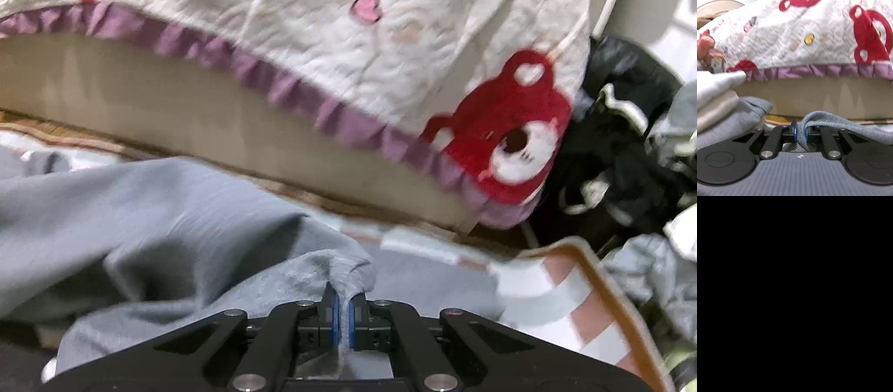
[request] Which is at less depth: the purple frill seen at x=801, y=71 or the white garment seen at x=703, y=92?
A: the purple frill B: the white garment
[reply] B
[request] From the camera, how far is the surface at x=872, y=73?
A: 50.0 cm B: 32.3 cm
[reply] B
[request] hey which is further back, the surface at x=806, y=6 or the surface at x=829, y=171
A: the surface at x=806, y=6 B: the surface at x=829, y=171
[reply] A
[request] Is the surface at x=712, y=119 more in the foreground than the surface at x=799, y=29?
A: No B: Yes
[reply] B
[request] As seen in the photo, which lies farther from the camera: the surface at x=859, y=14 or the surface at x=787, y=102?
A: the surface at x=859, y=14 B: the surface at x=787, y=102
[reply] B
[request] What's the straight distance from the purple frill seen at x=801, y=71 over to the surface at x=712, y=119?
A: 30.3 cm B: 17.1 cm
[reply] A
